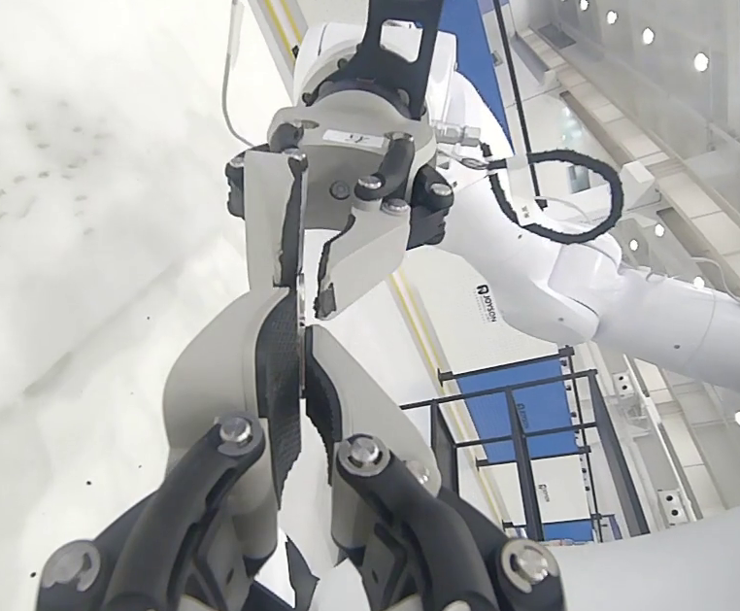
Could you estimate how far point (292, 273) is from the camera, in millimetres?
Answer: 131
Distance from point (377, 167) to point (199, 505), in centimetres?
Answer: 15.0
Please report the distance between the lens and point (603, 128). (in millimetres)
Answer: 6205
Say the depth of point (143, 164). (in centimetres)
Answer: 29.0
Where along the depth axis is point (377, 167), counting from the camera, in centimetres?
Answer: 19.1
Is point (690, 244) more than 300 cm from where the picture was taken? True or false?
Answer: True
